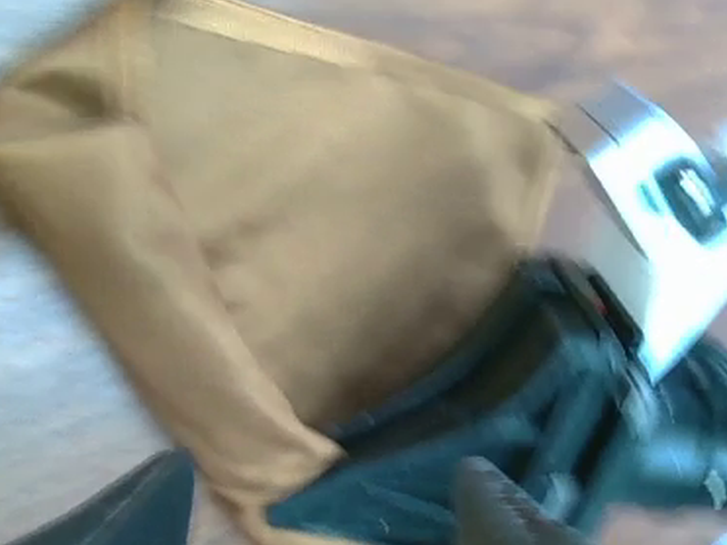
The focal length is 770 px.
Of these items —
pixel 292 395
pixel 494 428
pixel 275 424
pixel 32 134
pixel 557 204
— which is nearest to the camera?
pixel 32 134

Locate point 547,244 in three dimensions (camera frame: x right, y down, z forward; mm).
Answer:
(82, -12, 344)

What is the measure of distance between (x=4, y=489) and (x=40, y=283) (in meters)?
0.064

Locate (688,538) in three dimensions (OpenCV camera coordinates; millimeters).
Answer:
(225, 183, 511)

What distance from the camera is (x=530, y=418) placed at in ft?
0.735

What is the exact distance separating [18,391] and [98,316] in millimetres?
31

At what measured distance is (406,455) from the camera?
0.236 metres

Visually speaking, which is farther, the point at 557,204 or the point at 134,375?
the point at 557,204

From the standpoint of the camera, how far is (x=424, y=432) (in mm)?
241

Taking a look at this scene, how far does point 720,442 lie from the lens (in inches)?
9.54

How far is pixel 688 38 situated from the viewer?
1.215 feet

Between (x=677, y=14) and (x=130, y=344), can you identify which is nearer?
(x=130, y=344)

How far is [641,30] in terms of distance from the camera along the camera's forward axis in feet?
1.141

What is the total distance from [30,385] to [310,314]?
3.83 inches

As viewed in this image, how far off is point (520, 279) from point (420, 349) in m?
0.074

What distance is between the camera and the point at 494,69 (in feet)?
0.986

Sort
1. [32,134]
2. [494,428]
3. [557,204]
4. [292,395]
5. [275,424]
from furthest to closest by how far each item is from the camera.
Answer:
[557,204] > [292,395] > [275,424] > [494,428] > [32,134]

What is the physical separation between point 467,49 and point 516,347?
11.8 cm

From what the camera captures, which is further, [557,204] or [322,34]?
[557,204]

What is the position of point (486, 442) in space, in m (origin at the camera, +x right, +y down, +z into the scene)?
(0.038, 0.052, 0.229)

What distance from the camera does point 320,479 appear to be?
0.814ft

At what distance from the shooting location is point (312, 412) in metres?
0.285
